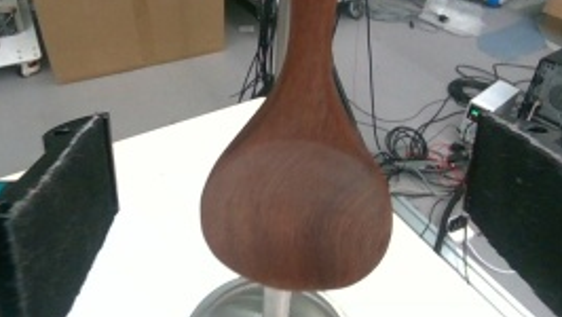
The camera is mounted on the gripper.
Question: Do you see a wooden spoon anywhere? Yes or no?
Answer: yes

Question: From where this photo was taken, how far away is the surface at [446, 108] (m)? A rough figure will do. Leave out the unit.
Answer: 1.8

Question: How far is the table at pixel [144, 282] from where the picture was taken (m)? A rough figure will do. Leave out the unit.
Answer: 0.4

